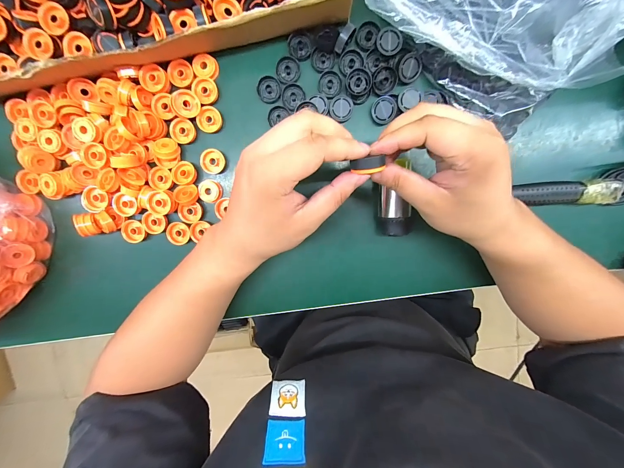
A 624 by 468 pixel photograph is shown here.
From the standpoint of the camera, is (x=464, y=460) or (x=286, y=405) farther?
(x=286, y=405)

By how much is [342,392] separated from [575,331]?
22.5 cm

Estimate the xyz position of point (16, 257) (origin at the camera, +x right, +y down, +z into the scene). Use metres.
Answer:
(-0.312, 0.025, 0.278)

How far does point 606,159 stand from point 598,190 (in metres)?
0.058

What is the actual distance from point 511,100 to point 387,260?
203 millimetres

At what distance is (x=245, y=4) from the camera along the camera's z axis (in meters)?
0.235

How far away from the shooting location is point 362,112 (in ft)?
0.942

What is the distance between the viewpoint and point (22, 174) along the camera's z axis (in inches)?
11.20

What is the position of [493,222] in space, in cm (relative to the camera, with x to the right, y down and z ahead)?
(13.8, -0.8, 20.0)

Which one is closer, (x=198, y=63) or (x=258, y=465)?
(x=258, y=465)

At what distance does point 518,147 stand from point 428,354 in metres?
0.252

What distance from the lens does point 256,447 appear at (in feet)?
0.754

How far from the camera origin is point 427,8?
0.224 m

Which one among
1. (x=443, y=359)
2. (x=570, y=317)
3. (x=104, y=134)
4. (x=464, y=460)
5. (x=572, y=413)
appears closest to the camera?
(x=464, y=460)

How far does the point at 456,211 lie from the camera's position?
19.6 centimetres

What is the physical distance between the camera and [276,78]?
27.4 cm

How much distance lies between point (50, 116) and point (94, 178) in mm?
72

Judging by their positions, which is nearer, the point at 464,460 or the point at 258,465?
the point at 464,460

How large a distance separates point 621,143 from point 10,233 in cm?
65.8

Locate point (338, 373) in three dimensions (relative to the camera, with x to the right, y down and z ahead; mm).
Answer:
(30, 154, 290)

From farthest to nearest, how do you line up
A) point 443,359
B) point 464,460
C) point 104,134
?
point 443,359, point 104,134, point 464,460

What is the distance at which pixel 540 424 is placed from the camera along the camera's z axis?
0.206 meters

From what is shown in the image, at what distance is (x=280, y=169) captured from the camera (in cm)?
16.5
